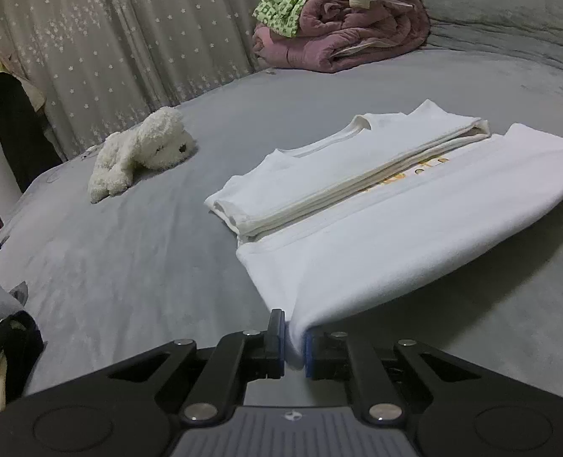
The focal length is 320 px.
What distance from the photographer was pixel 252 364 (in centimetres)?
9.3

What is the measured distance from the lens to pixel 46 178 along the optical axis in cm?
131.3

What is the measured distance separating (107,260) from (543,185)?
0.487 m

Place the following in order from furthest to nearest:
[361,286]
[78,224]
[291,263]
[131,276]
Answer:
[78,224] → [131,276] → [291,263] → [361,286]

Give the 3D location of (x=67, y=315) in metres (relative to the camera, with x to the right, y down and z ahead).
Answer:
(-0.259, 0.101, 0.300)

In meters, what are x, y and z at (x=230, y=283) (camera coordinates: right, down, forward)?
(-0.045, 0.048, 0.268)

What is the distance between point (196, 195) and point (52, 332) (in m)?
0.278

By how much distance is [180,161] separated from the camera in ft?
2.028

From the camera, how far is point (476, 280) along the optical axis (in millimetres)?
191

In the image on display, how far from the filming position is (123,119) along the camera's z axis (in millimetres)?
2323

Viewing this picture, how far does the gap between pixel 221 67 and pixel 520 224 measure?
2718 mm

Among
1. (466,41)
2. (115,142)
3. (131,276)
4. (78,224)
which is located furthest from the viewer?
(466,41)

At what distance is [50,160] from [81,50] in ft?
3.290

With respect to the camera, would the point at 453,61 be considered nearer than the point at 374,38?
Yes

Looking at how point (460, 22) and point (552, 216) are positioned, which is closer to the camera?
point (552, 216)

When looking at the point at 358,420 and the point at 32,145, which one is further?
the point at 32,145

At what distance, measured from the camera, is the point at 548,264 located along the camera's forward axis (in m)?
0.174

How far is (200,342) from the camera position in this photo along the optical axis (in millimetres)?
223

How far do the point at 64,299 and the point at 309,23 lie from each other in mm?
1069

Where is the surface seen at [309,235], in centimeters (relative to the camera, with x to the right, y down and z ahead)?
(2.0, 0.5, 21.4)

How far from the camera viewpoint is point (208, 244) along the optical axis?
330 mm

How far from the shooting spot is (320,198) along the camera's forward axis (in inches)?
9.59

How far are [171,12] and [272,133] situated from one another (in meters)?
2.340
